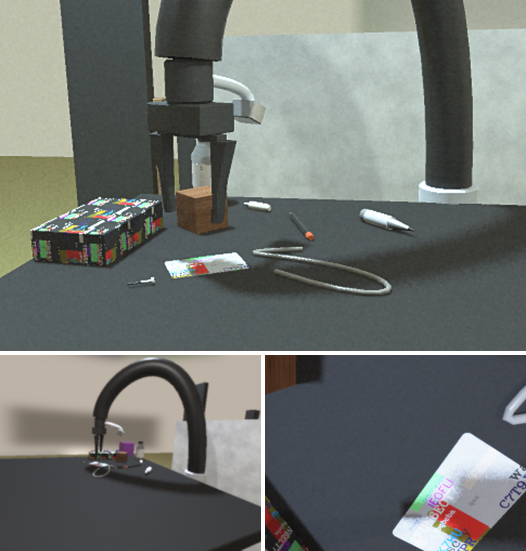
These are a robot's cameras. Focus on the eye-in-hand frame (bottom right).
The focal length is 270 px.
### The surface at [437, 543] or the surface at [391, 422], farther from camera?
The surface at [437, 543]

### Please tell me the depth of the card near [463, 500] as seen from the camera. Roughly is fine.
17 cm

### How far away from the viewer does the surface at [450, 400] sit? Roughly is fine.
15 cm

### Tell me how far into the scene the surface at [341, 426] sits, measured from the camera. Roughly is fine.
16 cm

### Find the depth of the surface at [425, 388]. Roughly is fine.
15 cm

